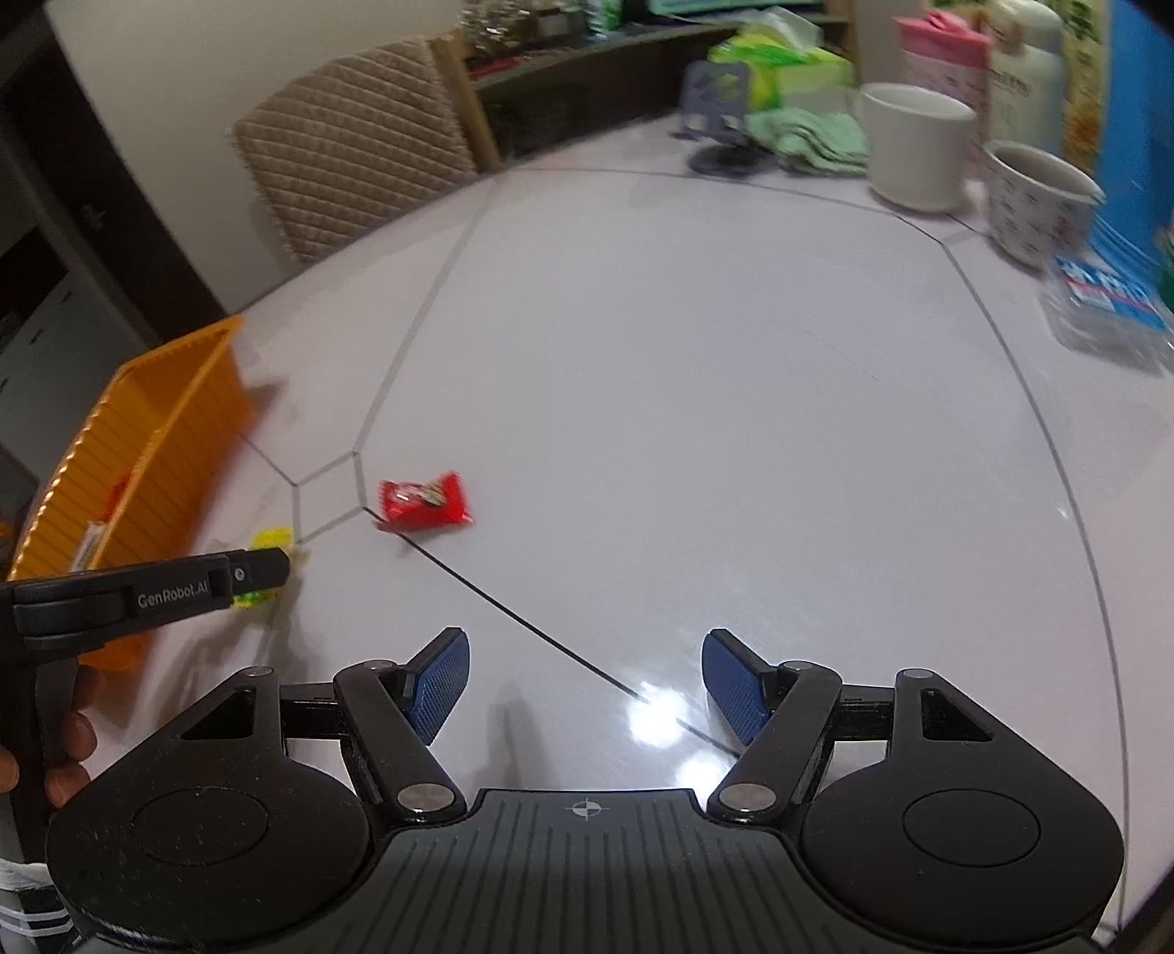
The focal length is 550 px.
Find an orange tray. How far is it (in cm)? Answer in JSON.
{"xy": [173, 448], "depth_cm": 27.4}
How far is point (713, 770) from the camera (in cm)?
16.4
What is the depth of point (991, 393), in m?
0.213
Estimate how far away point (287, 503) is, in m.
0.289
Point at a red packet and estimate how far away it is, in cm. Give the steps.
Pixel: (409, 508)
Opposite edges: (380, 509), (464, 496)
Size in the image = sqrt((464 - 380)^2 + (509 - 496)^2) = 85 px
True size ≈ 4.0 cm
Depth = focal length * true size / size in the image = 550 * 4.0 / 85 = 25.9 cm
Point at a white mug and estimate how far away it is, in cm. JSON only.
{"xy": [919, 130], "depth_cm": 24.8}
